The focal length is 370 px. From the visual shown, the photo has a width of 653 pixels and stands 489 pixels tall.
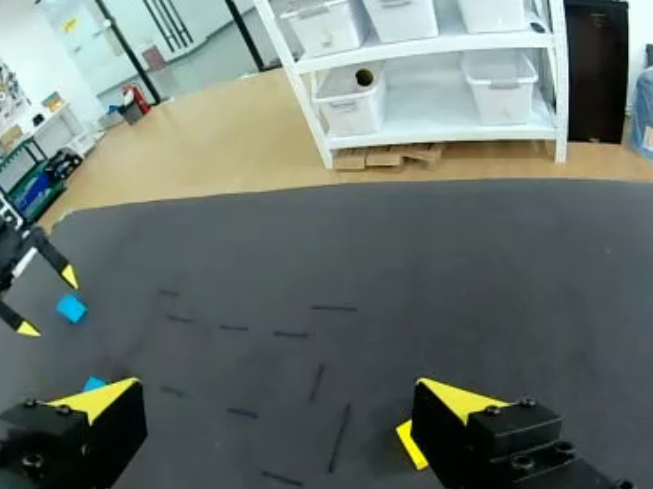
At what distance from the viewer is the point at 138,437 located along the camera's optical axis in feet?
0.315

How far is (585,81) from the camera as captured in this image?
47.36 inches

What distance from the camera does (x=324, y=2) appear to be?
1.228 metres

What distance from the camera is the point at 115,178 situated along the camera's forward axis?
291.0cm

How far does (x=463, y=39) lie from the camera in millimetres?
1148

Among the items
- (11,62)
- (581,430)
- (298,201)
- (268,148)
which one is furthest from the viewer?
(11,62)

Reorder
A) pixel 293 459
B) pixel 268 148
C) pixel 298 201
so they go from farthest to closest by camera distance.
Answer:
pixel 268 148
pixel 298 201
pixel 293 459

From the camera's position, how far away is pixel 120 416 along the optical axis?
8.6cm

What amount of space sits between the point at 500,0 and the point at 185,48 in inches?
137.10

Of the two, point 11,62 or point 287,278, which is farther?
point 11,62

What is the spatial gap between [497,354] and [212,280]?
317mm

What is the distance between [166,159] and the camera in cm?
273.3

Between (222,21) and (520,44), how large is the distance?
3071 mm

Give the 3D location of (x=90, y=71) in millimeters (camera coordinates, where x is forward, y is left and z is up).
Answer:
(3817, 3058, 2360)

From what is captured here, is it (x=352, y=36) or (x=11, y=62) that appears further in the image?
(x=11, y=62)

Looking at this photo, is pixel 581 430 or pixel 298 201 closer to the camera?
pixel 581 430

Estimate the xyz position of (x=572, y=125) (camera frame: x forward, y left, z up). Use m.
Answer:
(1.371, -1.142, 0.545)

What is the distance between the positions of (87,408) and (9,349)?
0.660m

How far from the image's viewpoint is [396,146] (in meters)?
1.706

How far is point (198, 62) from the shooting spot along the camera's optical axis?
3.554 meters

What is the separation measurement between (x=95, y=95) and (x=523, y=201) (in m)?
5.443

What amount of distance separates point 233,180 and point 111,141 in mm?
2823

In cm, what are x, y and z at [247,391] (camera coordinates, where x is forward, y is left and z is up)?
(30.7, 6.9, -13.1)
